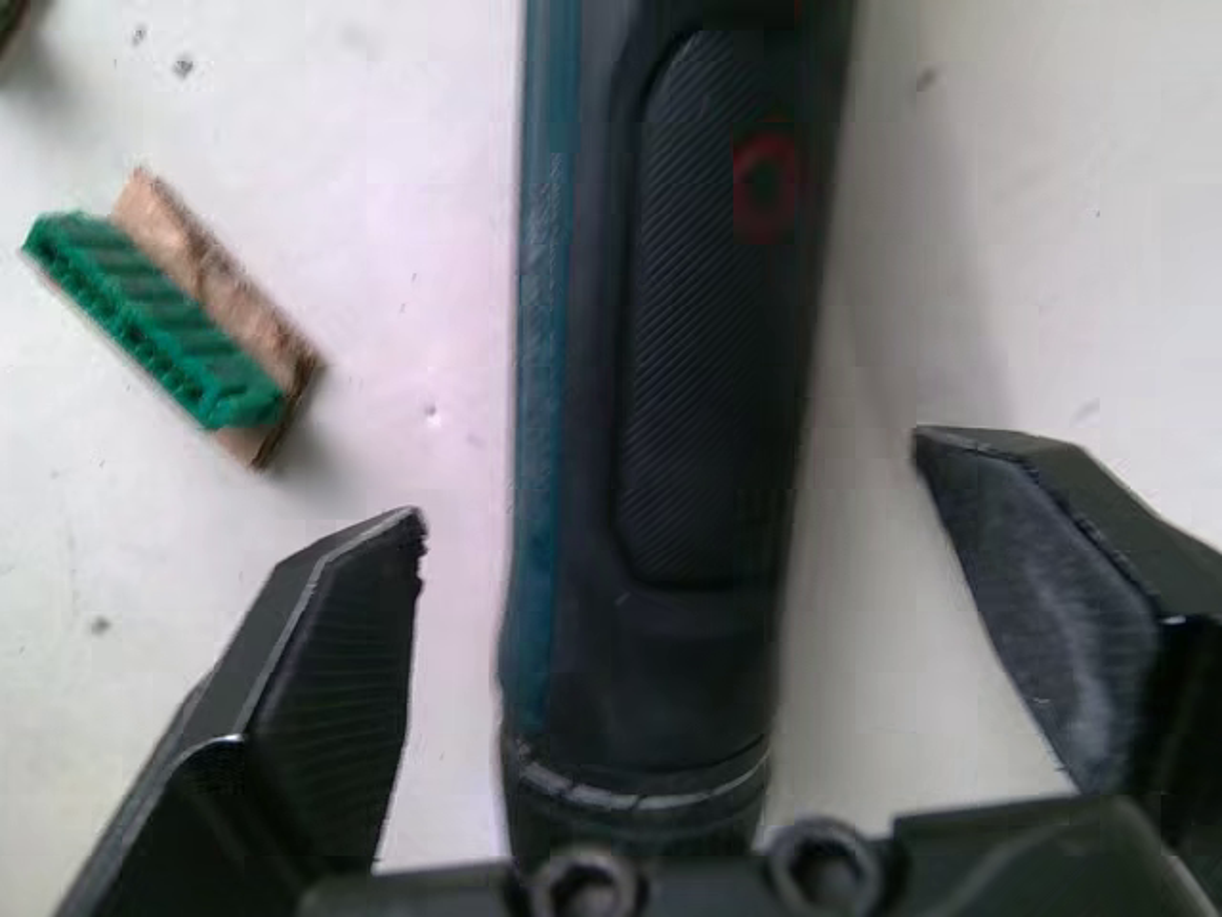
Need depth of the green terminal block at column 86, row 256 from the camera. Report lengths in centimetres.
11.4 centimetres.
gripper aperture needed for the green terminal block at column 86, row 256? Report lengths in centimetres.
1.3 centimetres.
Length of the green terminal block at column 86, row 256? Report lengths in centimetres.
4.4 centimetres.
